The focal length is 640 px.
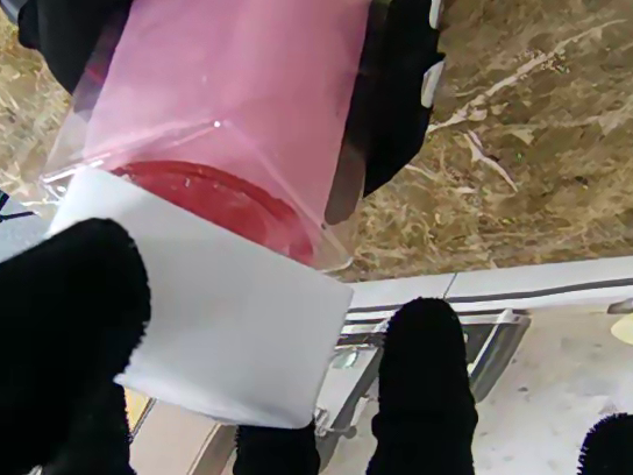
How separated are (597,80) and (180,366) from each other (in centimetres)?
39.1

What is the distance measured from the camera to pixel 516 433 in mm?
507

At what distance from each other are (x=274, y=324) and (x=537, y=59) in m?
0.361

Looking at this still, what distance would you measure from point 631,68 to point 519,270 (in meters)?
0.244

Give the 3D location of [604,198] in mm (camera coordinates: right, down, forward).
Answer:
(211, -26, 516)

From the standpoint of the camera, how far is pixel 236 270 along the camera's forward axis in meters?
0.122

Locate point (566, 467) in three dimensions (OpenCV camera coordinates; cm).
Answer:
(17.3, 16.3, 45.9)

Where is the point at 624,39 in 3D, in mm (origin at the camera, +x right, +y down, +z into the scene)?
(172, -110, 406)

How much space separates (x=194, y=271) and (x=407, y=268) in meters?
0.569

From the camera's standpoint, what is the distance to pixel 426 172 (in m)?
0.549

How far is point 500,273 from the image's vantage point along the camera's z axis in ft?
2.092

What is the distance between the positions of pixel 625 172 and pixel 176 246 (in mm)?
447

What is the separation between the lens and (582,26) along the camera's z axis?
404mm

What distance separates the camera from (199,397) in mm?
120

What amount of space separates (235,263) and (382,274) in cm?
58.8

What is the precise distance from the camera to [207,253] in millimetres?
120

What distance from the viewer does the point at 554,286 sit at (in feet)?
1.964

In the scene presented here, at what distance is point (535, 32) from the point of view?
417 mm
